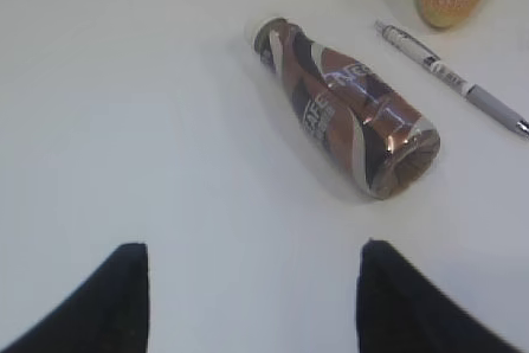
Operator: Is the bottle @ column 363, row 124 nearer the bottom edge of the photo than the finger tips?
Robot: no
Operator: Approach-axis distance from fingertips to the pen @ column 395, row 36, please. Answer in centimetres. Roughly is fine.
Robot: 35
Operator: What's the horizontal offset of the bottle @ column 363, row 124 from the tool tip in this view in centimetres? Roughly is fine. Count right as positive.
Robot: +7
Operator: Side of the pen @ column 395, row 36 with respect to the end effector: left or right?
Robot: right
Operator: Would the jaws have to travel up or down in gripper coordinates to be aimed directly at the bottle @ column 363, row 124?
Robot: down
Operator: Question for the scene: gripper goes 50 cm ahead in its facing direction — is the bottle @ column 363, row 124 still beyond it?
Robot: no
